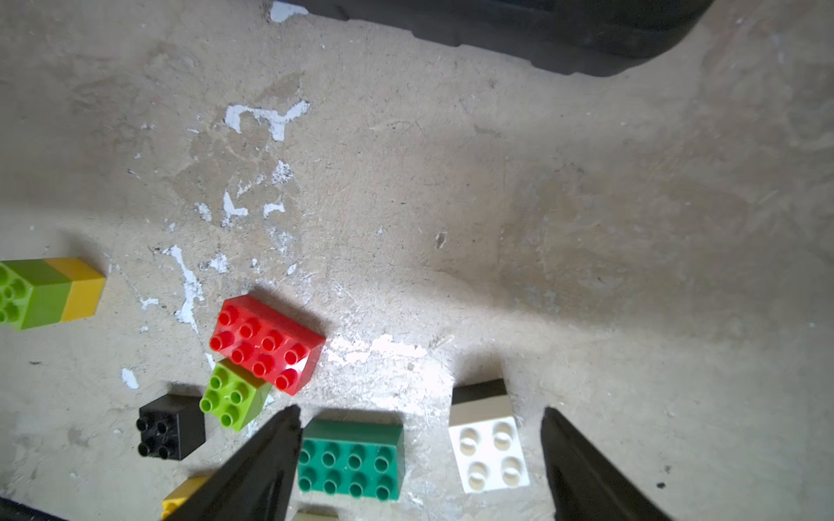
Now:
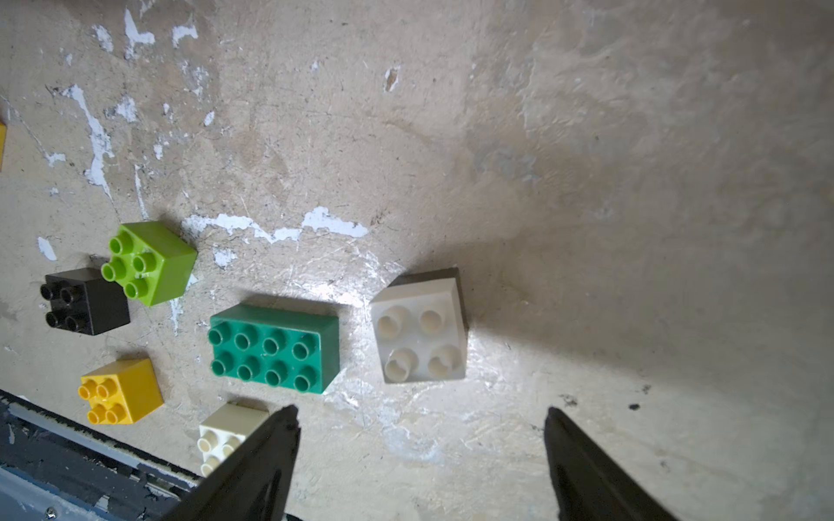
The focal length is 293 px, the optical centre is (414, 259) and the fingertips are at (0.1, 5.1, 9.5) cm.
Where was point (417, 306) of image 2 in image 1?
[487, 428]
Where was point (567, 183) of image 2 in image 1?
[581, 311]
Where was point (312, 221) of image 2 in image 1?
[379, 346]
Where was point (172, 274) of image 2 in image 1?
[258, 399]
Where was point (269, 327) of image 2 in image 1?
[350, 443]
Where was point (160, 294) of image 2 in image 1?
[247, 419]
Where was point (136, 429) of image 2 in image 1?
out of view
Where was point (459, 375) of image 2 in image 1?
[525, 481]
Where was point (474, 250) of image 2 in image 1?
[515, 363]
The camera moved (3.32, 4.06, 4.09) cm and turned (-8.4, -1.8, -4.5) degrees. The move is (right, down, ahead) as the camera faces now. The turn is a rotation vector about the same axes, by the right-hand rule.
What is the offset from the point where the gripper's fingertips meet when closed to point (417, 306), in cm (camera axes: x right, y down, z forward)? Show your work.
Same point in image 1: (487, 428)
Lens distortion: small, but non-square pixels can throw off triangulation
Depth by eye ≈ 10.8 cm
Right of the camera = (x - centre x) · depth / focal length = (417 - 414) · 10.8 / 293 = 0.1 cm
Down from the camera = (y - centre y) · depth / focal length = (306 - 259) · 10.8 / 293 = 1.7 cm
Offset = (right, down, depth) - fingertips = (0.1, 1.7, 10.8) - (0.1, 5.1, 9.5) = (0.0, -3.4, 1.3) cm
Would closing now pinch that exact spot? no
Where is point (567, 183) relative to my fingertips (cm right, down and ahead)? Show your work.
Same point in image 1: (581, 311)
Lens distortion: small, but non-square pixels can throw off triangulation
Depth by eye ≈ 12.4 cm
Right of the camera ≈ 6.4 cm
Down from the camera ≈ -3.0 cm
Offset = (right, down, depth) - fingertips = (6.4, -3.0, 12.4) - (0.1, 5.1, 9.5) = (6.3, -8.1, 2.9) cm
Would closing now pinch that exact spot? no
